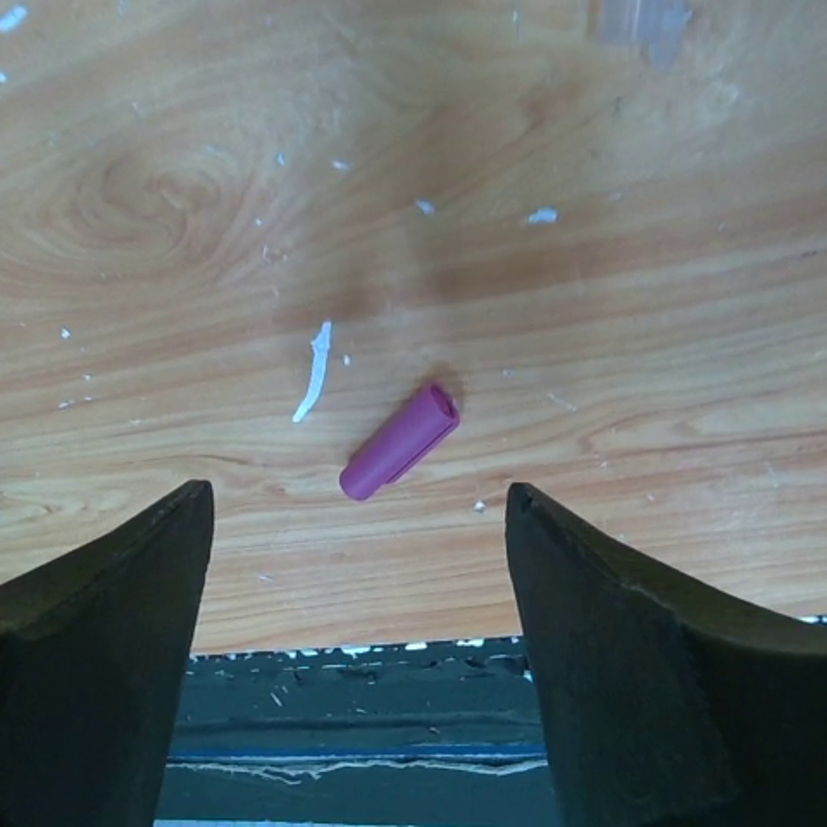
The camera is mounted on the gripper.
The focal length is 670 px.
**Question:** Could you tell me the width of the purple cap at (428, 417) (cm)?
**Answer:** 1.3 cm.

